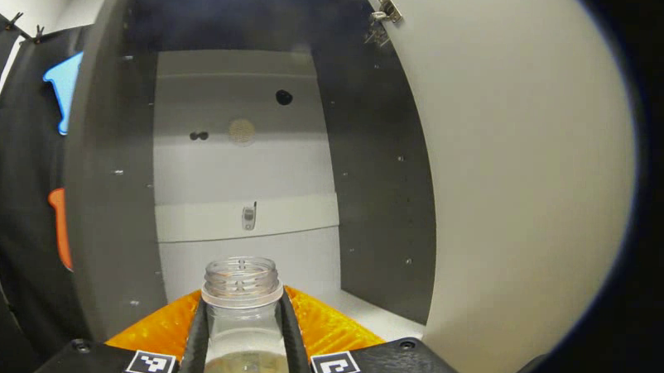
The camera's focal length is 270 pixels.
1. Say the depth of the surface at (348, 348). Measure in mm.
86 mm
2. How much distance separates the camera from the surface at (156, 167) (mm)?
372 mm
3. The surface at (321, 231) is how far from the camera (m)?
0.500 m
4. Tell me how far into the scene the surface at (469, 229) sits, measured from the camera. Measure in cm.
24.3 cm
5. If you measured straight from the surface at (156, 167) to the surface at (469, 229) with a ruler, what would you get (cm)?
46.0 cm
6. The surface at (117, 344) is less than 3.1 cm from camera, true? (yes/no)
no
